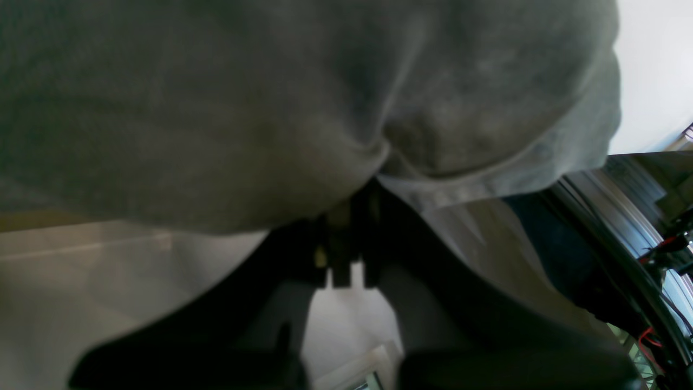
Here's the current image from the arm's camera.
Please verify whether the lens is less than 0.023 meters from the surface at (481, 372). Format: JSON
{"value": false}
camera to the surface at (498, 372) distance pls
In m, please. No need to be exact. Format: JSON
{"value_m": 0.04}
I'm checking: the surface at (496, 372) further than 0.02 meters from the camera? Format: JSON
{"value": true}
